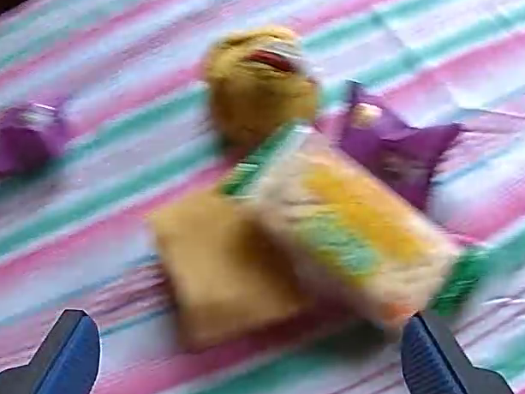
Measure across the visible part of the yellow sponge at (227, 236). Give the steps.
Physical size ~ 7.4 cm
Edges: (212, 183), (255, 334)
Apparent size = sqrt((255 - 212)**2 + (334 - 183)**2) = 157 px
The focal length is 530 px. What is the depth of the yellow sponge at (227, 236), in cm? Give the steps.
Depth = focal length * physical size / apparent size = 530 * 7.4 / 157 = 25.0 cm
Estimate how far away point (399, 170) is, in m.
0.245
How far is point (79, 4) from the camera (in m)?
0.431
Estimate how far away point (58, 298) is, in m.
0.274
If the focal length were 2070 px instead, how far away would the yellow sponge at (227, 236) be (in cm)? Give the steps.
Depth = focal length * physical size / apparent size = 2070 * 7.4 / 157 = 97.6 cm
